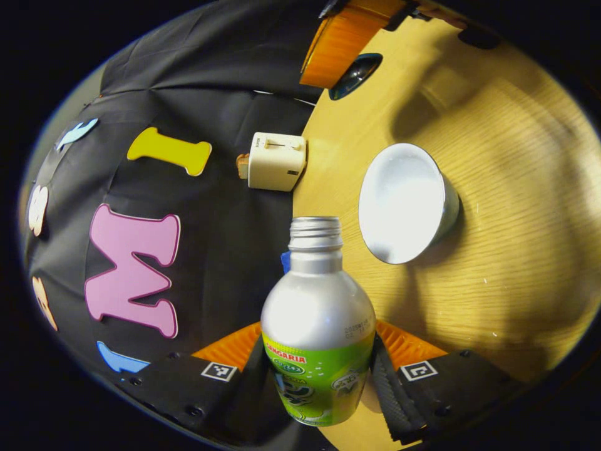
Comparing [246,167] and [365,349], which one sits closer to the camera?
[365,349]

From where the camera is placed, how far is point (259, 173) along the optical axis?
0.517 meters

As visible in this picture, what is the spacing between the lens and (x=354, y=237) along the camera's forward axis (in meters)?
0.244

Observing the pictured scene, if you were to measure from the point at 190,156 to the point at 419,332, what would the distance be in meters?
0.709

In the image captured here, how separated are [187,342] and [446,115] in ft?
2.000

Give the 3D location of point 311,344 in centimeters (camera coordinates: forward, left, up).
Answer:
(7.1, -0.3, -5.6)

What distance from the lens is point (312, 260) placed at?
3.49 inches

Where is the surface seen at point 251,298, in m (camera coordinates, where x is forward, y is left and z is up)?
(0.463, 0.126, -0.203)

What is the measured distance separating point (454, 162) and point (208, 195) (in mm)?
564

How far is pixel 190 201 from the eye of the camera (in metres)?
0.496

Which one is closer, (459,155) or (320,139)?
(459,155)

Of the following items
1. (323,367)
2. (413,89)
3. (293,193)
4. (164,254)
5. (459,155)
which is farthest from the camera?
(293,193)

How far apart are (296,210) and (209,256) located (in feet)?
0.917

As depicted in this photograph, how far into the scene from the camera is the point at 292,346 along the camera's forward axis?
2.90 inches

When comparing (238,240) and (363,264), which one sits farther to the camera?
(238,240)

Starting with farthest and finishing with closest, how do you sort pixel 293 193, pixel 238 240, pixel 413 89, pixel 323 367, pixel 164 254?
1. pixel 293 193
2. pixel 238 240
3. pixel 164 254
4. pixel 413 89
5. pixel 323 367

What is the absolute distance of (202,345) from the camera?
0.352 m

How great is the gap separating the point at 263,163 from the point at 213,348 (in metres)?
0.473

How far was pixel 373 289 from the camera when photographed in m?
0.191

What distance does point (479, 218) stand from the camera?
8.8 cm

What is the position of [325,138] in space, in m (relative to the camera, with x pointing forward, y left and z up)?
(0.406, -0.049, 0.219)

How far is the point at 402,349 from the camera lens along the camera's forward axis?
7.6cm

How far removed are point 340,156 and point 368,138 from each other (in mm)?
87
